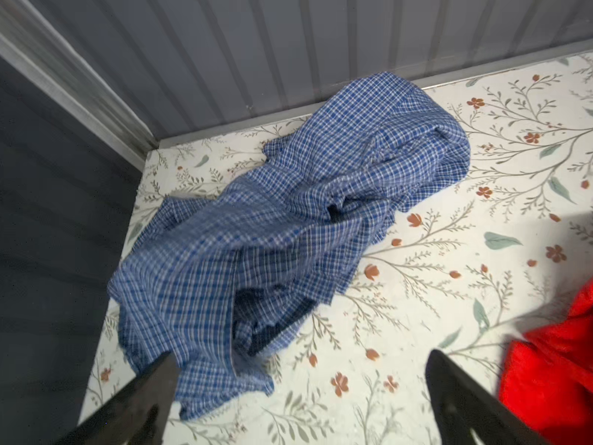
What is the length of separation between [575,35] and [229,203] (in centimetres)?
51.2

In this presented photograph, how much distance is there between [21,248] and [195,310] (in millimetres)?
250

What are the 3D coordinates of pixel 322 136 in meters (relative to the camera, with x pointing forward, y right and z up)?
(0.237, 0.025, 0.076)

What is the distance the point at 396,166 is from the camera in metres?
0.220

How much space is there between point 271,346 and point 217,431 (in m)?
0.093

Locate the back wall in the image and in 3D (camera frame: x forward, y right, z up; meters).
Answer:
(291,46), at (0.338, -0.007, 0.222)

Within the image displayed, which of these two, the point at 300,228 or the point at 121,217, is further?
the point at 121,217

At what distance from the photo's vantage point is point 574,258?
227 mm

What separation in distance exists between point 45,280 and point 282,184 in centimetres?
29.9

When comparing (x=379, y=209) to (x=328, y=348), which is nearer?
(x=379, y=209)

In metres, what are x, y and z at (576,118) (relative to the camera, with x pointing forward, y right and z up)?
(0.280, 0.320, 0.112)

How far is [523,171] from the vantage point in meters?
0.271

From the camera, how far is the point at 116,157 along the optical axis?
0.416 meters

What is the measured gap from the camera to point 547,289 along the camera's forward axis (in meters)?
0.223

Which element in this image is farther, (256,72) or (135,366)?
(256,72)

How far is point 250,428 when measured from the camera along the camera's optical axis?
0.766ft

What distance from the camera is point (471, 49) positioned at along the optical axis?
35.2 centimetres

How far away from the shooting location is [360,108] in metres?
0.241

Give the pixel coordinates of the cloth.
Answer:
(291, 215)
